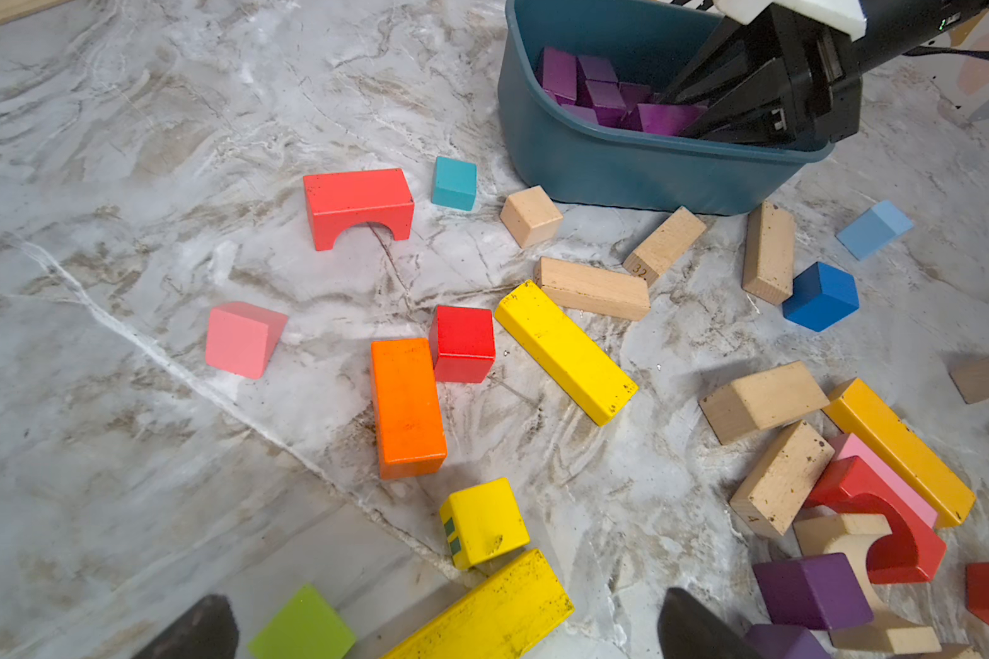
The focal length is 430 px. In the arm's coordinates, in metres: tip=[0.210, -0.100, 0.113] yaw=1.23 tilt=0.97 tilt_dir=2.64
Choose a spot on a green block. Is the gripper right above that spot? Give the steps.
Green block: at (300, 646)
Going straight down, the gripper lands at: (398, 609)
Gap right in the picture ≈ -0.038 m
Gap up in the picture ≈ -0.011 m
Picture right, in the arm's axes = (cos(yaw), sin(yaw)) = (cos(1.23), sin(1.23)) = (0.334, 0.942)
Picture up, in the arm's axes = (-sin(yaw), cos(yaw)) = (-0.942, 0.334)
Move = gap right * picture right + gap up * picture up = -0.038 * (0.334, 0.942) + (-0.011) * (-0.942, 0.334) = (-0.002, -0.039) m
New position = tip + move = (0.210, -0.100) + (-0.002, -0.039) = (0.208, -0.139) m
Distance to move = sqrt((-0.002)^2 + (-0.039)^2) = 0.039 m
Lined up (within 0.02 m)? 0.039 >= 0.02, so no
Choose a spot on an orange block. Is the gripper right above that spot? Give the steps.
Orange block: at (410, 433)
Going straight down, the gripper lands at: (398, 609)
Gap right in the picture ≈ -0.002 m
Gap up in the picture ≈ 0.064 m
Picture right, in the arm's axes = (cos(yaw), sin(yaw)) = (cos(1.23), sin(1.23)) = (0.334, 0.942)
Picture up, in the arm's axes = (-sin(yaw), cos(yaw)) = (-0.942, 0.334)
Move = gap right * picture right + gap up * picture up = -0.002 * (0.334, 0.942) + 0.064 * (-0.942, 0.334) = (-0.061, 0.019) m
New position = tip + move = (0.210, -0.100) + (-0.061, 0.019) = (0.149, -0.081) m
Distance to move = sqrt((-0.061)^2 + 0.019^2) = 0.064 m
Lined up (within 0.02 m)? 0.064 >= 0.02, so no
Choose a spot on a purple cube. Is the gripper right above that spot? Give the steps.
Purple cube: at (814, 596)
Going straight down, the gripper lands at: (398, 609)
Gap right in the picture ≈ 0.189 m
Gap up in the picture ≈ 0.003 m
Picture right, in the arm's axes = (cos(yaw), sin(yaw)) = (cos(1.23), sin(1.23)) = (0.334, 0.942)
Picture up, in the arm's axes = (-sin(yaw), cos(yaw)) = (-0.942, 0.334)
Move = gap right * picture right + gap up * picture up = 0.189 * (0.334, 0.942) + 0.003 * (-0.942, 0.334) = (0.060, 0.179) m
New position = tip + move = (0.210, -0.100) + (0.060, 0.179) = (0.270, 0.079) m
Distance to move = sqrt(0.060^2 + 0.179^2) = 0.189 m
Lined up (within 0.02 m)? 0.189 >= 0.02, so no
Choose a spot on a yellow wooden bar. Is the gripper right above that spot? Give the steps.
Yellow wooden bar: at (855, 409)
Going straight down, the gripper lands at: (398, 609)
Gap right in the picture ≈ 0.281 m
Gap up in the picture ≈ 0.102 m
Picture right, in the arm's axes = (cos(yaw), sin(yaw)) = (cos(1.23), sin(1.23)) = (0.334, 0.942)
Picture up, in the arm's axes = (-sin(yaw), cos(yaw)) = (-0.942, 0.334)
Move = gap right * picture right + gap up * picture up = 0.281 * (0.334, 0.942) + 0.102 * (-0.942, 0.334) = (-0.002, 0.299) m
New position = tip + move = (0.210, -0.100) + (-0.002, 0.299) = (0.208, 0.199) m
Distance to move = sqrt((-0.002)^2 + 0.299^2) = 0.299 m
Lined up (within 0.02 m)? 0.299 >= 0.02, so no
